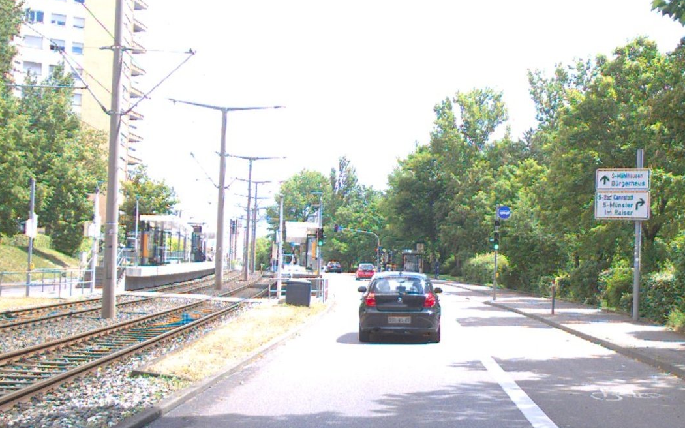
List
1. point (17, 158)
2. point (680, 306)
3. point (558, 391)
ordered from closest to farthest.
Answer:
point (558, 391)
point (680, 306)
point (17, 158)

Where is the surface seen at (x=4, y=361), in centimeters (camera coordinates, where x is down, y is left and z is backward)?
(211, 502, -1605)

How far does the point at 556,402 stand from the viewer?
39.6 ft

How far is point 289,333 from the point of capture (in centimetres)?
2302

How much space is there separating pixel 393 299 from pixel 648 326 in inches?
322

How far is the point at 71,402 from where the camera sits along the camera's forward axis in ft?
38.9

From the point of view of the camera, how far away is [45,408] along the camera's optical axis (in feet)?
38.1

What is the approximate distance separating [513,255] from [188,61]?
3373cm

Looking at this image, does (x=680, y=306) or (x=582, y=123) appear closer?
(x=680, y=306)

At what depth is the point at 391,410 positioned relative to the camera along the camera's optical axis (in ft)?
37.1

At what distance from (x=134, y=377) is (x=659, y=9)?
7783 millimetres

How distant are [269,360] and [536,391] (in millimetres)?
5673

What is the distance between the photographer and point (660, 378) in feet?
48.5

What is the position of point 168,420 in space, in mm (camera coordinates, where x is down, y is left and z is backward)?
(1948, 1714, -10493)

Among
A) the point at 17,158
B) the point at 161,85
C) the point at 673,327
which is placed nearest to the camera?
the point at 673,327

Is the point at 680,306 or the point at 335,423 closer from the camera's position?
the point at 335,423

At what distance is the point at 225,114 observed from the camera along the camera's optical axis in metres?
59.5

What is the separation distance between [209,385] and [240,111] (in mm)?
47247

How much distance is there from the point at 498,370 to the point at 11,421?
7852 mm

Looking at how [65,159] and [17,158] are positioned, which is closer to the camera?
[17,158]

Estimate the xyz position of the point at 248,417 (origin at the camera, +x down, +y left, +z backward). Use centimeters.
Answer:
(197, 95, -1076)

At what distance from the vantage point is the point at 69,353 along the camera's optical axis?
1890 cm

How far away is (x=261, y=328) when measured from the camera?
901 inches
